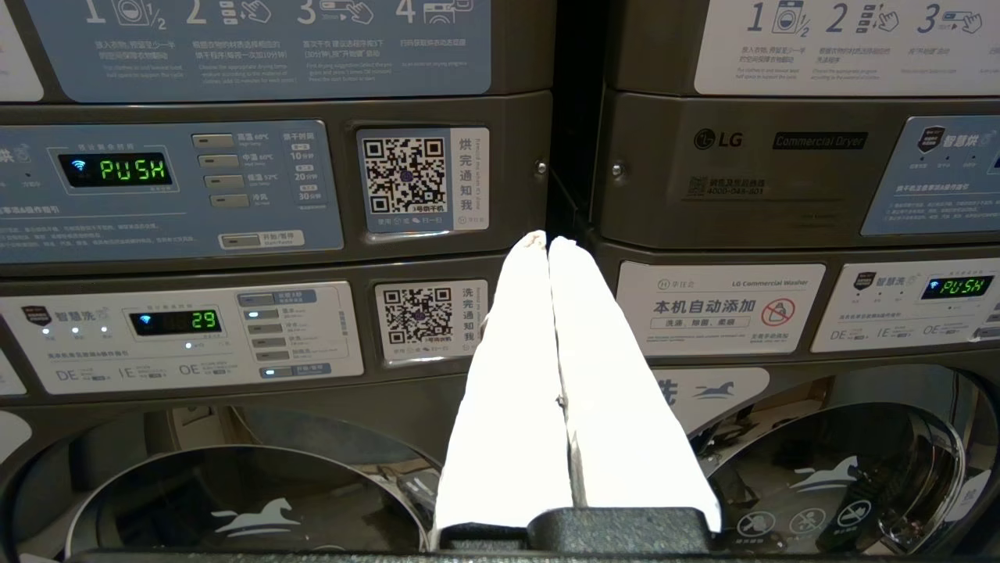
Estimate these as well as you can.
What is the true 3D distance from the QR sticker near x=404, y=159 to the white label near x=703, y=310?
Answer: Roughly 0.311 metres.
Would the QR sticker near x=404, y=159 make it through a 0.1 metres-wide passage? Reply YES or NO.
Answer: YES.
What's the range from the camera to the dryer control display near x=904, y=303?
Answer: Roughly 0.506 metres.
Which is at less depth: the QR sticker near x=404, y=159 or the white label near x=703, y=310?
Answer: The QR sticker.
